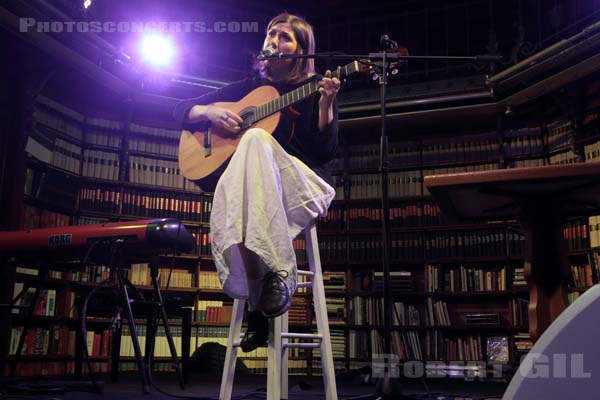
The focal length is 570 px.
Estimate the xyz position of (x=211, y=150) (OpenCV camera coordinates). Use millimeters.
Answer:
(-302, -169, 1941)

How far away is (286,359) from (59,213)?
346 centimetres

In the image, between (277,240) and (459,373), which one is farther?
(459,373)

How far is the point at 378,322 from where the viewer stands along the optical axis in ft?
15.8

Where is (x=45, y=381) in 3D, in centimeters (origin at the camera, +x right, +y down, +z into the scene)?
(-132, 94, 295)

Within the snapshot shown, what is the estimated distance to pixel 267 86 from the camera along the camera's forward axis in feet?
6.32

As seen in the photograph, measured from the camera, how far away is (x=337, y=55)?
74.1 inches

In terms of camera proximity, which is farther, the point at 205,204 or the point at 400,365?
the point at 205,204

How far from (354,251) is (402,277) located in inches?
19.2

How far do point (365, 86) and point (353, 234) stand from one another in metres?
1.39

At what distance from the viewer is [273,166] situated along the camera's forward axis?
148 cm

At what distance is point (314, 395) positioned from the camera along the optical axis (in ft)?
9.08

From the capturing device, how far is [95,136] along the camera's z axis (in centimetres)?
514

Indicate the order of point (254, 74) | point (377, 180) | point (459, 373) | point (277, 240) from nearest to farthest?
1. point (277, 240)
2. point (254, 74)
3. point (459, 373)
4. point (377, 180)

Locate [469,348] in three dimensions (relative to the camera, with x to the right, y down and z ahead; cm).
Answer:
(138, 121, 462)

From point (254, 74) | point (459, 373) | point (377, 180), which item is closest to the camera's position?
point (254, 74)

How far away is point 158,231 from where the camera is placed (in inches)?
102

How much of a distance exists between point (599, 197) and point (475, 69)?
354cm

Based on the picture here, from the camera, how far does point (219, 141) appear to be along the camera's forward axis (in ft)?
6.35

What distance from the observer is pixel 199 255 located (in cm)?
518

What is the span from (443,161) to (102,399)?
146 inches

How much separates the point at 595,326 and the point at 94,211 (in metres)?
4.96

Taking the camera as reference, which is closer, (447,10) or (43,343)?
(43,343)
